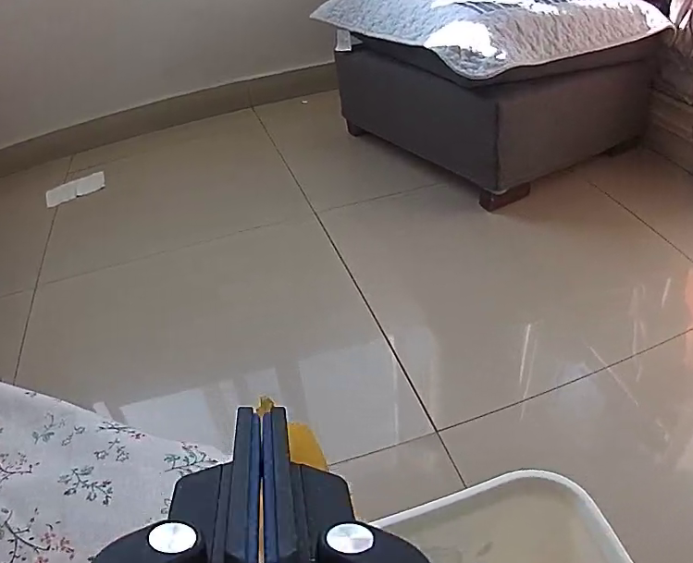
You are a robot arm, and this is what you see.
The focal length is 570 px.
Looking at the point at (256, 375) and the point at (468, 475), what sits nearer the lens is the point at (468, 475).
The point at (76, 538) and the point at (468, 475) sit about 454 millimetres from each other.
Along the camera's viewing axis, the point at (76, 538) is 301 millimetres out.
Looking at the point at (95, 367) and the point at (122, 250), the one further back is the point at (122, 250).
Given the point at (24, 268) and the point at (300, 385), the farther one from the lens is the point at (24, 268).
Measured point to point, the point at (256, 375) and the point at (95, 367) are 269 millimetres apart.
